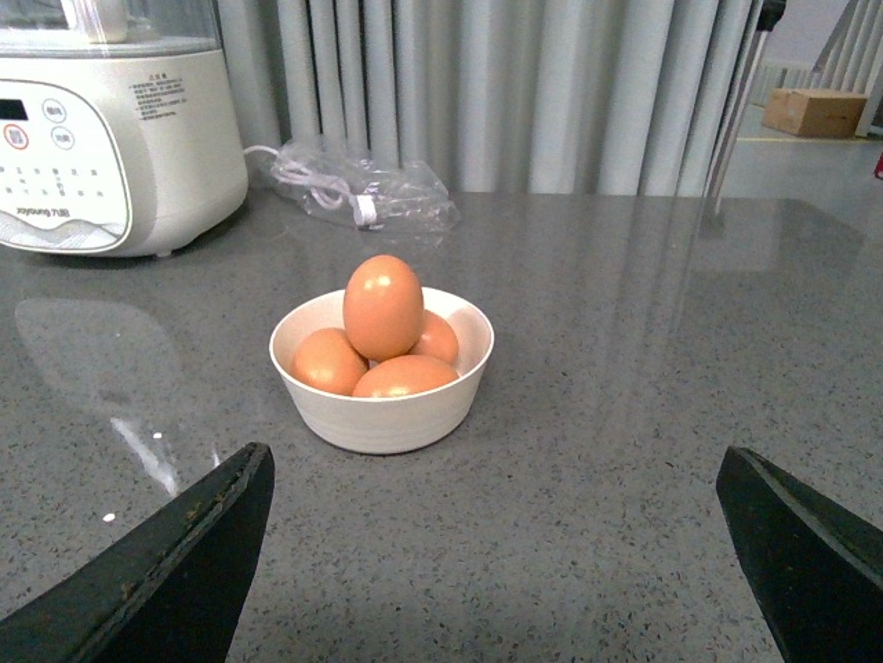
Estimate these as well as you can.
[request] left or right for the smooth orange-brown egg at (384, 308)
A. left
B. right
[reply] A.
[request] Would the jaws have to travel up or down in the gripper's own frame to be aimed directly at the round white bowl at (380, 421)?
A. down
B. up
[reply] A.
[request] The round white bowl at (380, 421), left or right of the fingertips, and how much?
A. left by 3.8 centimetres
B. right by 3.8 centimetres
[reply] A.
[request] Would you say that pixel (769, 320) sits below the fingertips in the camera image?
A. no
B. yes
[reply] A.
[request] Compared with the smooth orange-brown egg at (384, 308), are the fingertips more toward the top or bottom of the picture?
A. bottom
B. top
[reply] A.
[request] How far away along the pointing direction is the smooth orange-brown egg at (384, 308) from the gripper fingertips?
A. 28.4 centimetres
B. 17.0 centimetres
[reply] B.
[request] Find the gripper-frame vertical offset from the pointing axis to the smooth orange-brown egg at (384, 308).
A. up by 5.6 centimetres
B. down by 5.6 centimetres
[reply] B.
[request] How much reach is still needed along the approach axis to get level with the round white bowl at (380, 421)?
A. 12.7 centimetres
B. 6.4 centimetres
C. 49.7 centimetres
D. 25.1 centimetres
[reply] A.
